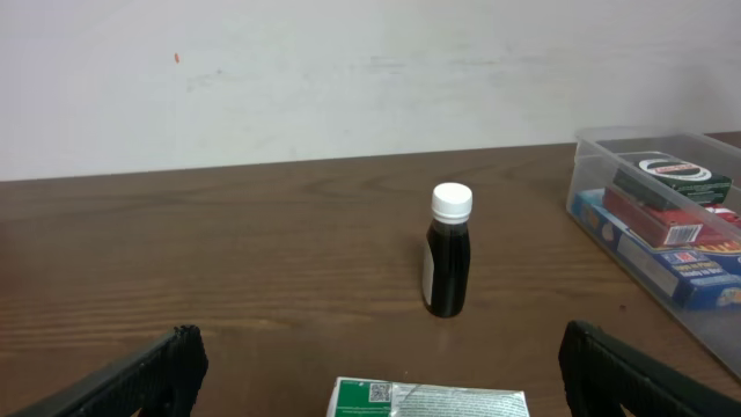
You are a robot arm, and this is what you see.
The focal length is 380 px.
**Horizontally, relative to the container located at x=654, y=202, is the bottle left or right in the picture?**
left

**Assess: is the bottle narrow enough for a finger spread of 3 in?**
yes

